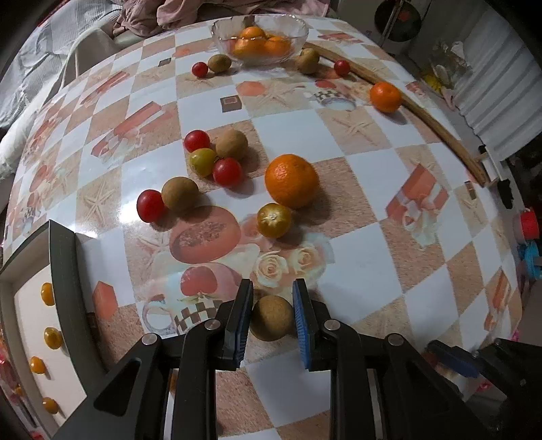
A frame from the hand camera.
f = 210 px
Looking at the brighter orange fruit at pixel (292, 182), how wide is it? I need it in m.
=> 0.036
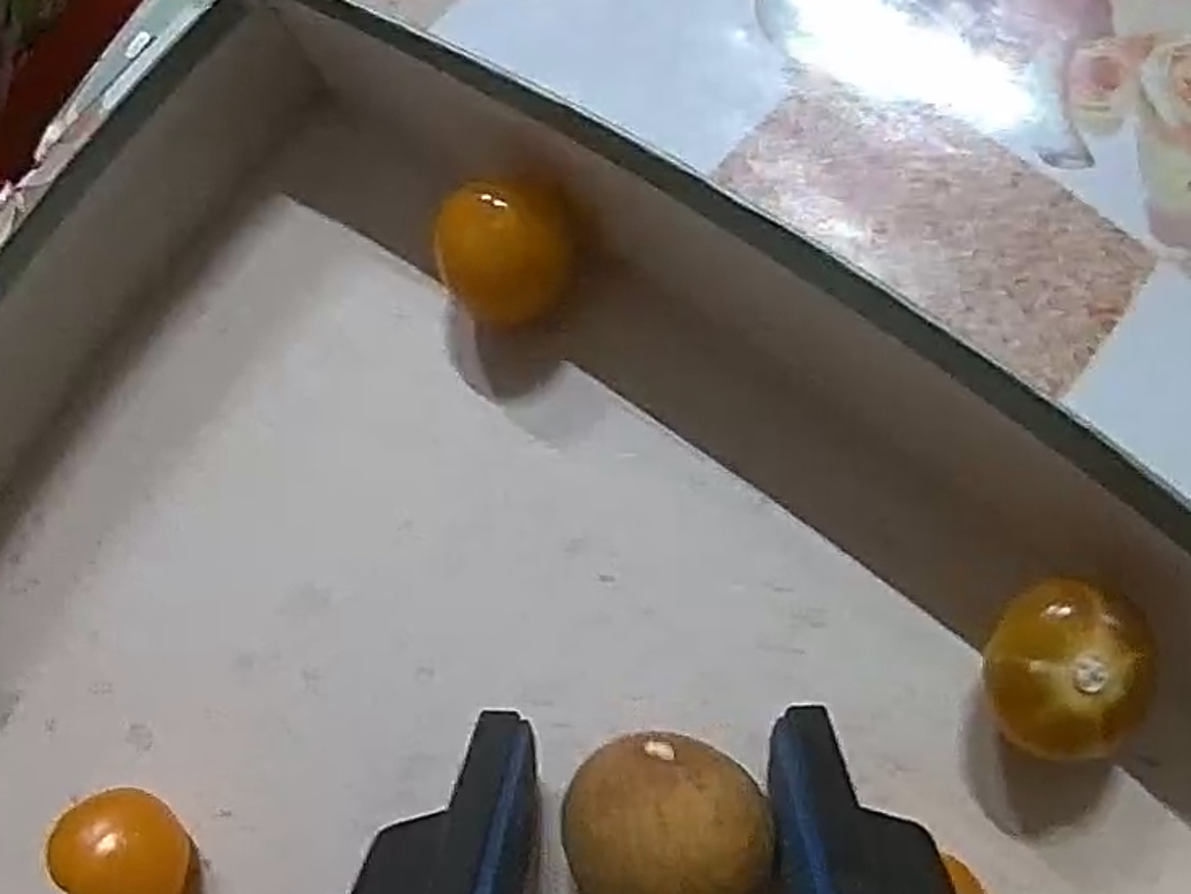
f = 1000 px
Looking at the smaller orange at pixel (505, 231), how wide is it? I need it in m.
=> 0.021
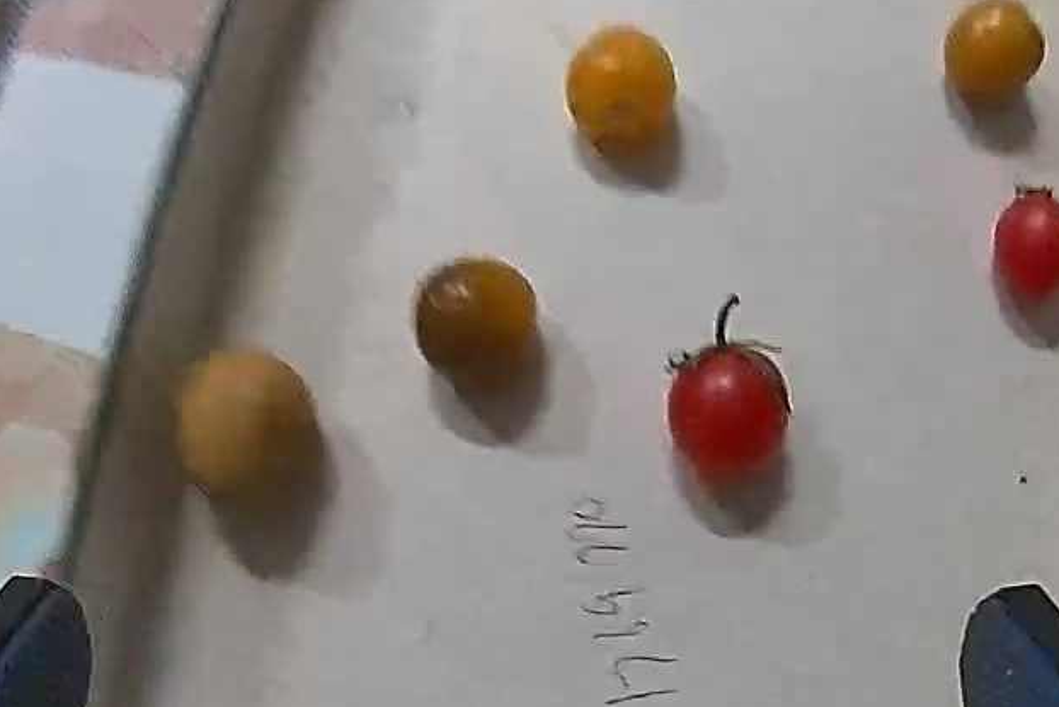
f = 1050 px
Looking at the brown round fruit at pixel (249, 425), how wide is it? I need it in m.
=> 0.025
